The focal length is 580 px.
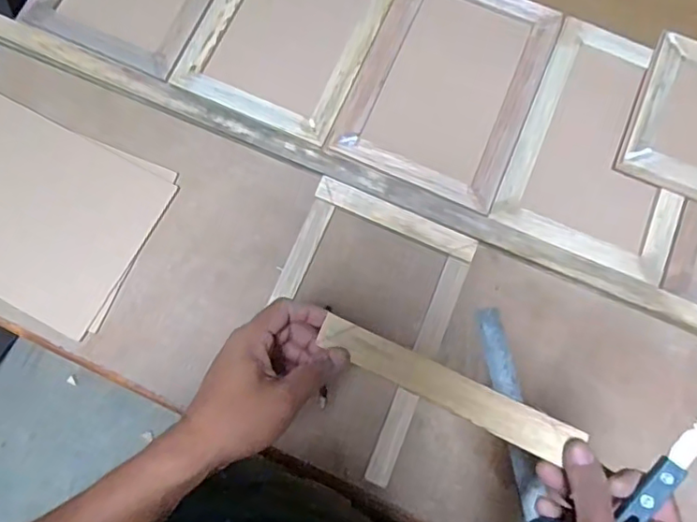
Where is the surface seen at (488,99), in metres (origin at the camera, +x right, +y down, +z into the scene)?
(0.176, -0.204, 0.741)

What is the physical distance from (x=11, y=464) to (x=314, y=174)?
1.126m

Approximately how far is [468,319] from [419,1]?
417 millimetres

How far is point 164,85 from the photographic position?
2.292 feet

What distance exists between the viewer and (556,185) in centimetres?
81.4

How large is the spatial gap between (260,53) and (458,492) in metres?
0.564

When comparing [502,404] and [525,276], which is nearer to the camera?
[502,404]

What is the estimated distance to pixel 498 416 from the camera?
1.423 ft

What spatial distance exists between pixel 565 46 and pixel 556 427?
0.519m

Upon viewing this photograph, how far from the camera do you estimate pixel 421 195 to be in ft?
2.227

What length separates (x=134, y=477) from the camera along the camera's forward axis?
37.6 cm

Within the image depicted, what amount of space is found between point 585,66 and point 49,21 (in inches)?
26.97

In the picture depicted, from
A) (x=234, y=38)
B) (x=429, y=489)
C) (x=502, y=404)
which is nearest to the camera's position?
(x=502, y=404)

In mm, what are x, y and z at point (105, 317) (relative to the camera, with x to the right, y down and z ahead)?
(-276, 65, 640)

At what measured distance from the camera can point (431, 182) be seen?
69.2cm

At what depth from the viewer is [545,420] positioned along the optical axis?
16.69 inches

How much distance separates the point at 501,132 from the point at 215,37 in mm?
377

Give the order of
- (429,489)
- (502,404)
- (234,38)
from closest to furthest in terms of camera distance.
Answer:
(502,404)
(429,489)
(234,38)

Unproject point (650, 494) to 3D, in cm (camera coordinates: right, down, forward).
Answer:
(19.8, 15.4, 39.5)

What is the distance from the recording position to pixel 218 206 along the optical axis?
2.240 ft

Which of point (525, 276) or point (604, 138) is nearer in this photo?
point (525, 276)

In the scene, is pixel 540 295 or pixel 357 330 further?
pixel 540 295

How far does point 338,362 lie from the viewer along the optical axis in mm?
447
